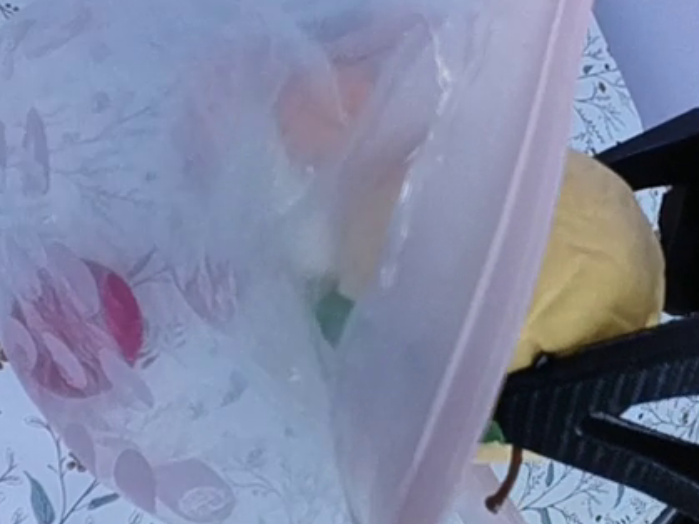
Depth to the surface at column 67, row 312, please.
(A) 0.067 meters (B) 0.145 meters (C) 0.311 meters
C
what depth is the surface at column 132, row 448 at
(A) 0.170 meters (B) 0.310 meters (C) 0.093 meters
B
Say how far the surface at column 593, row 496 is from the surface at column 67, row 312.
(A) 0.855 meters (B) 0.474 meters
B
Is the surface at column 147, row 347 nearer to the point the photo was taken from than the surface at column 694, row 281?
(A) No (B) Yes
A
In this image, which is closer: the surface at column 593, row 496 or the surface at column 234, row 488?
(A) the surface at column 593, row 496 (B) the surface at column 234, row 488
B
